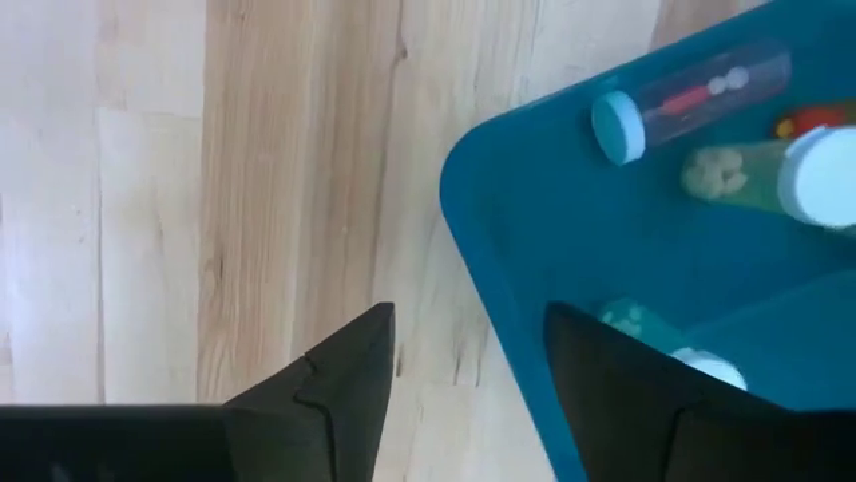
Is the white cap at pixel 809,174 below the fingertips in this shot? no
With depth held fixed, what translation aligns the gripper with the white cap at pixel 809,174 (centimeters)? right: 9.1, then up: 3.2
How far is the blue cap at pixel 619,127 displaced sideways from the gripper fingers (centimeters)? right: 5.6
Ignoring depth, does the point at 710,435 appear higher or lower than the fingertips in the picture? lower
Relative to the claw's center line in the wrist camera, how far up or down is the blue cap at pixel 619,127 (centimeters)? up: 4.0
